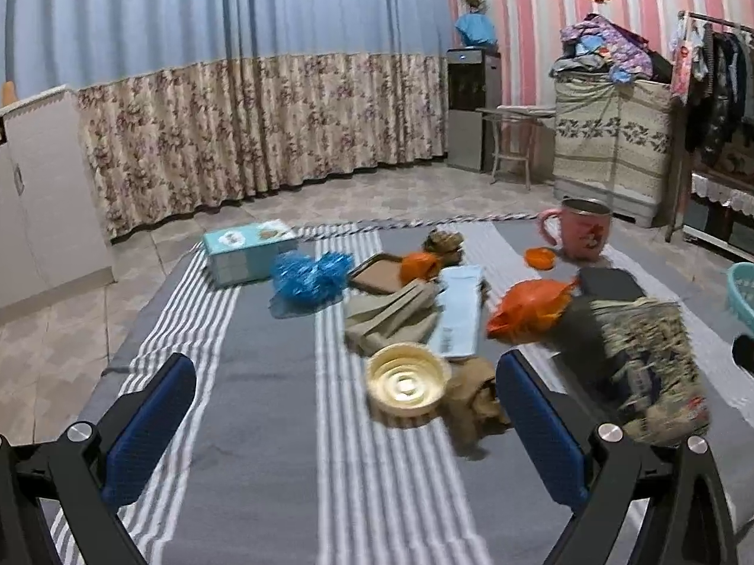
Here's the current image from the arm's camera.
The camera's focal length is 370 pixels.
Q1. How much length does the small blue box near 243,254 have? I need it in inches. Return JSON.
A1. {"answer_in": 4.2}

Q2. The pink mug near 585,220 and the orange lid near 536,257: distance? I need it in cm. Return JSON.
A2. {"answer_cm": 8.3}

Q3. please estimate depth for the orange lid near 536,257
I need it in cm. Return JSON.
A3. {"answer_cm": 41.6}

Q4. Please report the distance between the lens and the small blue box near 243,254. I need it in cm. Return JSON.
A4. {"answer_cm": 41.4}

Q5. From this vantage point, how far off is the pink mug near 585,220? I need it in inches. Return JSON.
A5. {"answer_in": 15.3}

